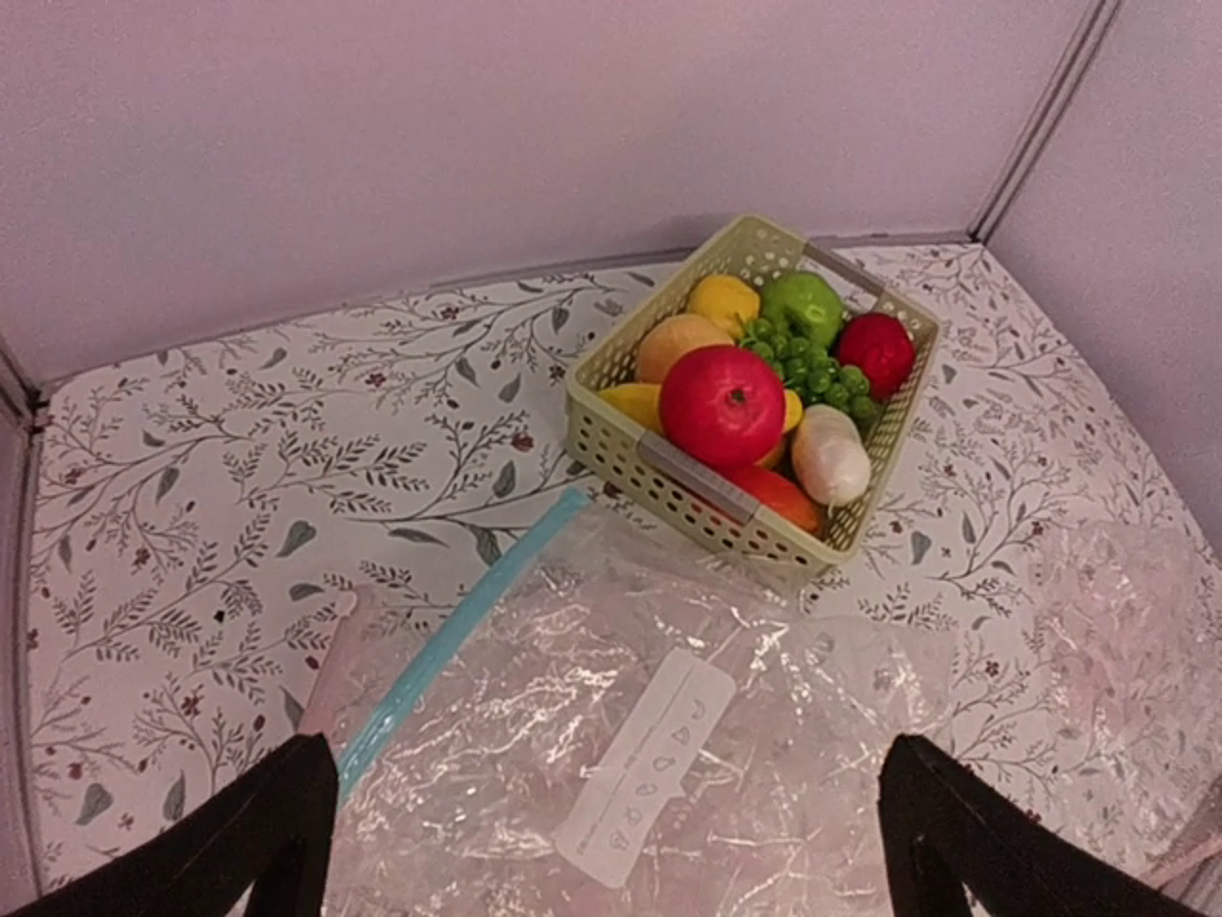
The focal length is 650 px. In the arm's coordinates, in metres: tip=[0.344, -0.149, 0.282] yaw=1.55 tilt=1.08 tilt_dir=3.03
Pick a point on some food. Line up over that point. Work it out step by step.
Food: pixel (722, 400)
Spot straight below the gripper: (530, 829)
Error right in the picture ≈ 0.091 m
Error up in the picture ≈ 0.219 m
Picture right, in the arm's axes = (cos(yaw), sin(yaw)) = (cos(1.55), sin(1.55)) = (0.021, 1.000)
Picture up, in the arm's axes = (-sin(yaw), cos(yaw)) = (-1.000, 0.021)
Move = error right * picture right + error up * picture up = 0.091 * (0.021, 1.000) + 0.219 * (-1.000, 0.021) = (-0.217, 0.096) m
Goal = tip + move = (0.344, -0.149) + (-0.217, 0.096) = (0.127, -0.053) m
Distance to move = sqrt((-0.217)^2 + 0.096^2) = 0.237 m
Lined up to begin with (within 0.02 m)? 0.237 >= 0.02, so no
